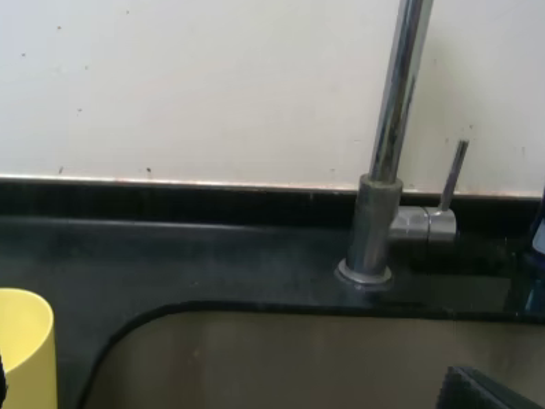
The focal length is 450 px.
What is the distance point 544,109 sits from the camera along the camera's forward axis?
50.8 cm

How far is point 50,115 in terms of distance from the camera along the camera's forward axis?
45.6 centimetres

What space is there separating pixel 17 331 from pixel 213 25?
1.077ft

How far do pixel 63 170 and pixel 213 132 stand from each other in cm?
17.3

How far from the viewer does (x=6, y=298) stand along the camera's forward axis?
247mm

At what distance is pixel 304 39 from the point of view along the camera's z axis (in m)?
0.454

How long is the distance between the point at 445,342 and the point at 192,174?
11.79 inches

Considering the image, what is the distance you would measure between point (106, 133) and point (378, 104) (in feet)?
0.945

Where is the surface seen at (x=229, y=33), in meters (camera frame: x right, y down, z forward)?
(-0.043, -0.167, 0.445)

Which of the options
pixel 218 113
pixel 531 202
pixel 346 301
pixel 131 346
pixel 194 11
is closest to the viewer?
pixel 131 346

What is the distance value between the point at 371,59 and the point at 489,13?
4.59 inches

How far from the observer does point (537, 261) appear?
49.0 centimetres

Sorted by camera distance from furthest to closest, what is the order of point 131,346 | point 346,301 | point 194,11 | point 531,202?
point 531,202 → point 194,11 → point 346,301 → point 131,346

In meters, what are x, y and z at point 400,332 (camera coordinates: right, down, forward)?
(0.112, 0.114, 0.408)

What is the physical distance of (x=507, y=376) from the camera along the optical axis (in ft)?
1.420

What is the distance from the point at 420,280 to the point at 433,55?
22.4 cm

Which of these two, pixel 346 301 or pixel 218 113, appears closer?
pixel 346 301

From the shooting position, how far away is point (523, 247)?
0.517m

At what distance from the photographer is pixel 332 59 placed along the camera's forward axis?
0.464 meters

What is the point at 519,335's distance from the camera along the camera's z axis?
1.371 feet

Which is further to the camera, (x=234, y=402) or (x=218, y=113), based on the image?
(x=218, y=113)

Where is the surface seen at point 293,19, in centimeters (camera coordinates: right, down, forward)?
(1.8, -17.8, 44.6)

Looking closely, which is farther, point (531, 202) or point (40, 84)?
point (531, 202)
